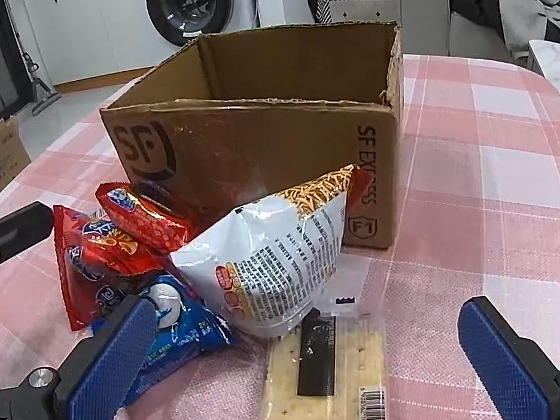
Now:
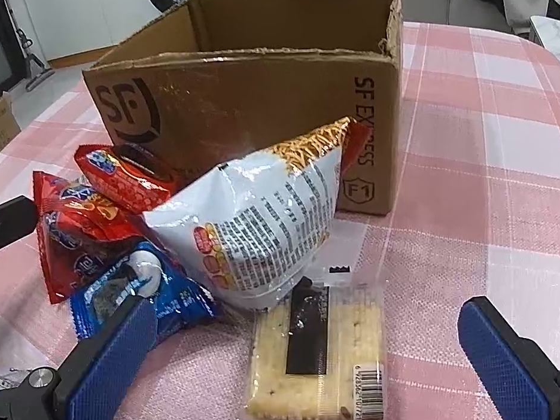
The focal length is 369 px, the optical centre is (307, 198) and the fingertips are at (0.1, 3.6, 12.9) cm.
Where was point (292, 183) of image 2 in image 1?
[302, 226]
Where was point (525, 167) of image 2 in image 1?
[520, 198]
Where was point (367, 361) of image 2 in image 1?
[370, 383]
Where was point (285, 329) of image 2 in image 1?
[296, 355]
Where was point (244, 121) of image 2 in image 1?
[256, 164]
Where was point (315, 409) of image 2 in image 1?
out of view
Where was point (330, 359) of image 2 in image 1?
[338, 382]
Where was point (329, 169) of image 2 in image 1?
[335, 211]
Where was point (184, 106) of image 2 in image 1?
[199, 149]
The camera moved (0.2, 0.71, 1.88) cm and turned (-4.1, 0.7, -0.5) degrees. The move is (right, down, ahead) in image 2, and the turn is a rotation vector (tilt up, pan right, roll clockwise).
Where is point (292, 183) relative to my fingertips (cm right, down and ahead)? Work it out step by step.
In image 1: (302, 226)
Lens distortion: small
With the camera's turn undone = (302, 226) rotated by (4.1, -0.7, 0.5) degrees = (297, 199)
Disparity in y = 199 - 183 = 16 px
Pixels from centre = 199 - 198 = 1 px
Depth = (focal length * move down - pixels from centre * move ahead) / disparity = (369 * 0.71 - 1 * 1.88) / 16 = (261.99 - 1.88) / 16 = 260.11 / 16 = 16.3 cm
Right of the camera = (x - centre x) * depth / focal length = (292 - 307) * 16.3 / 369 = -0.7 cm
Down from the camera = (y - centre y) * depth / focal length = (183 - 198) * 16.3 / 369 = -0.7 cm
Offset = (right, down, depth) - fingertips = (-0.7, -0.7, 16.3) - (0.1, 3.6, 12.9) = (-0.8, -4.3, 3.4) cm
Between the fingers? no
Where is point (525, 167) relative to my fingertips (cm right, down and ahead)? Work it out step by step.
In image 1: (520, 198)
Lens distortion: too large to triangulate
Depth by eye: about 26.3 cm
Right of the camera: about 17.8 cm
Down from the camera: about -2.5 cm
Offset = (right, down, depth) - fingertips = (17.8, -2.5, 26.3) - (0.1, 3.6, 12.9) = (17.7, -6.1, 13.4) cm
Between the fingers? no
